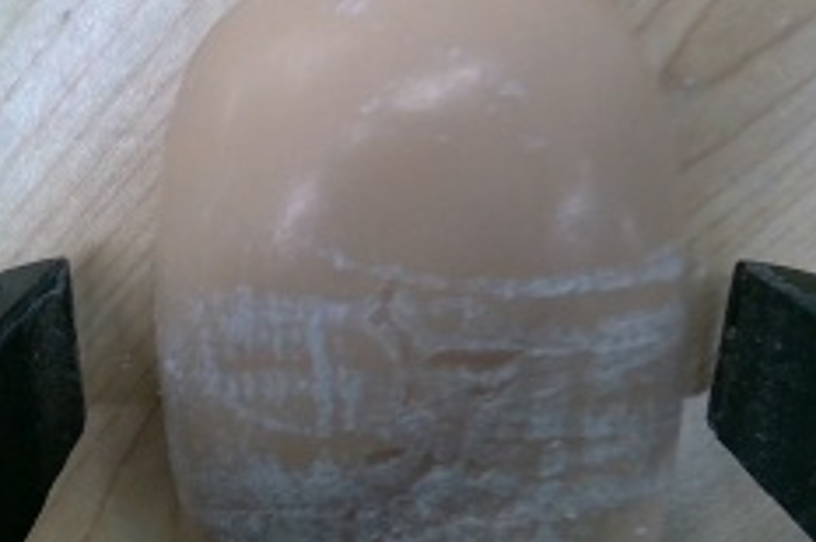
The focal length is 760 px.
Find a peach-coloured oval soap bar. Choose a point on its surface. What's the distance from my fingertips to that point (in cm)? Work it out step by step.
Where the fingertips would meet: pixel (383, 337), depth ≈ 11.4 cm
Peach-coloured oval soap bar: pixel (425, 312), depth ≈ 7.1 cm
Forward = object depth - fingertip depth = 7.1 - 11.4 = -4.3 cm
Right of the fingertips ≈ 0.0 cm
Down from the fingertips ≈ -0.5 cm
Distance = sqrt(forward^2 + right^2 + down^2) = sqrt((-4.3)^2 + 0.0^2 + (-0.5)^2) = 4.3 cm
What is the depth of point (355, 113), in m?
0.07
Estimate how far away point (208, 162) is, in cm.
7.5
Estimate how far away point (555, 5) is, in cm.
7.5
